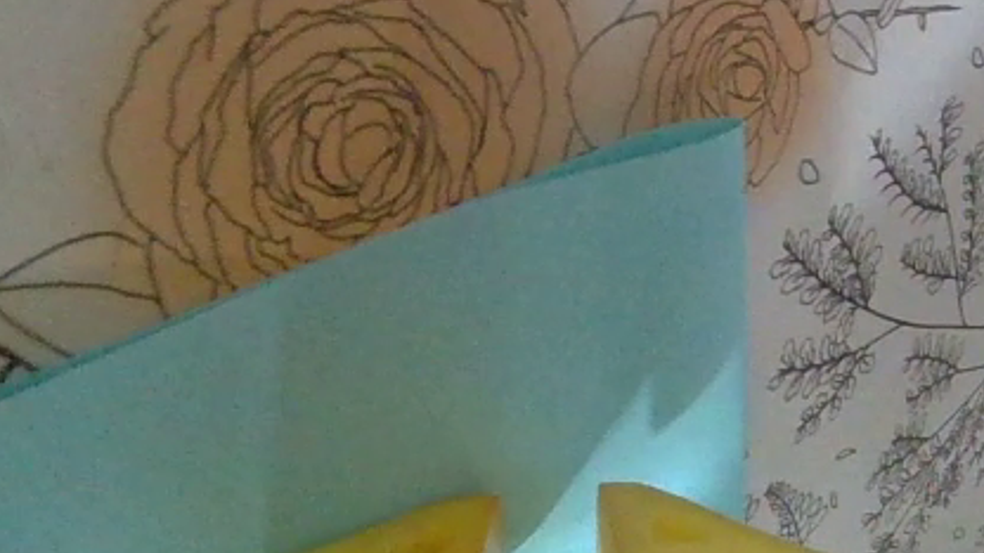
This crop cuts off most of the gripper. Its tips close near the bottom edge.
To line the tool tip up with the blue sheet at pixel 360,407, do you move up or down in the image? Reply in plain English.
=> Up, in the camera frame.
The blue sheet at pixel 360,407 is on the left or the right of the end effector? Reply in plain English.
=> That's left.
